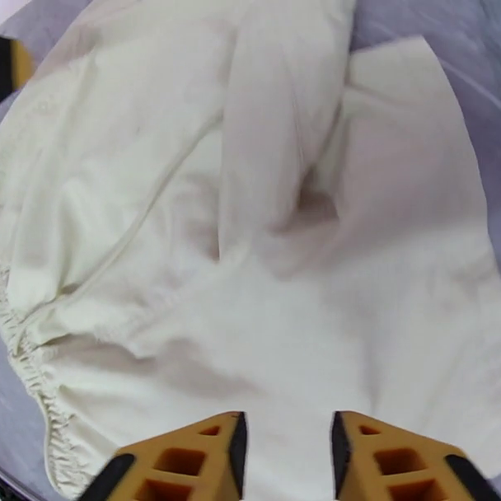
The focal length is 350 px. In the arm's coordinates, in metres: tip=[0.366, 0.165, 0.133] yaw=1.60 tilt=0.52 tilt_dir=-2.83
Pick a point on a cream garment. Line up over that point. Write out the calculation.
Cream garment: pixel (167, 287)
Going straight down, the gripper lands at: (324, 334)
Offset right in the image ≈ -0.107 m
Offset up in the image ≈ 0.028 m
Image right, in the arm's axes = (cos(yaw), sin(yaw)) = (cos(1.60), sin(1.60)) = (-0.029, 1.000)
Image up, in the arm's axes = (-sin(yaw), cos(yaw)) = (-1.000, -0.029)
Move = offset right × image right + offset up × image up = -0.107 × (-0.029, 1.000) + 0.028 × (-1.000, -0.029) = (-0.025, -0.108) m
Target = tip + move = (0.366, 0.165) + (-0.025, -0.108) = (0.341, 0.057) m
Distance to move = √((-0.025)² + (-0.108)²) = 0.111 m
Lined up before moving (within 0.02 m)? 0.111 ≥ 0.02, so no
